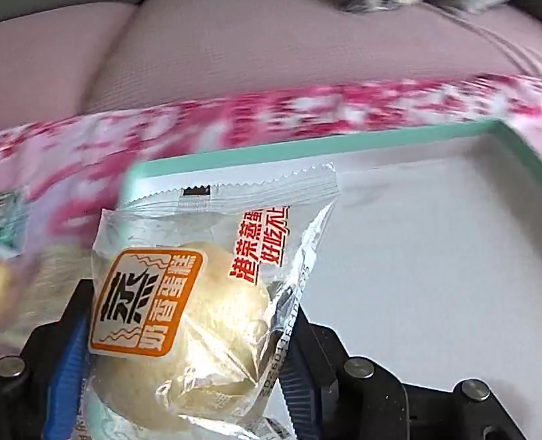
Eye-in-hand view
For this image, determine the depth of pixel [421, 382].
~18.4 centimeters
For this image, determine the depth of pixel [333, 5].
~51.2 centimeters
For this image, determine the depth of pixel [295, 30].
~47.3 centimeters
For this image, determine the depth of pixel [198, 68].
~43.5 centimeters
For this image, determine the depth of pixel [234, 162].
~27.6 centimeters
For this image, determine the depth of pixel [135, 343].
~8.1 centimeters
